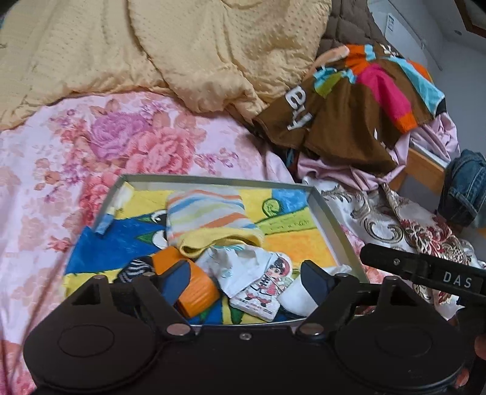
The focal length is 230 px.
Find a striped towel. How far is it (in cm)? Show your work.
Location: (205, 218)
Edge pixels: (167, 228), (246, 214)
Span in pixels = √((246 - 167)² + (228 - 214)²) = 80 px
Physical span ≈ 11.2 cm
Depth = focal length × physical span / span in pixels = 230 × 11.2 / 80 = 32.2 cm
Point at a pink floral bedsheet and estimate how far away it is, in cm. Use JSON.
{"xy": [61, 162], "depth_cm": 29.4}
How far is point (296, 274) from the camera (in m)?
0.278
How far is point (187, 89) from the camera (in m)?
0.424
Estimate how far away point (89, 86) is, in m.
0.358
